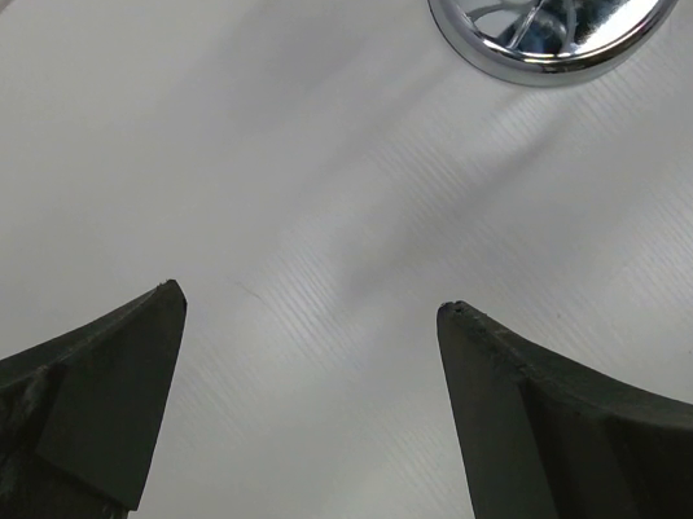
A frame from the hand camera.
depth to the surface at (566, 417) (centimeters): 7.7
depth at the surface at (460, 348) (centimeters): 12.9
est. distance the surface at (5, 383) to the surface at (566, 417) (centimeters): 8.7
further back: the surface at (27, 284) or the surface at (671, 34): surface at (27, 284)
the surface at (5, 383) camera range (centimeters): 7.8
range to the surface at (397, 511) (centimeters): 33.2
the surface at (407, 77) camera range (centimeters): 32.2
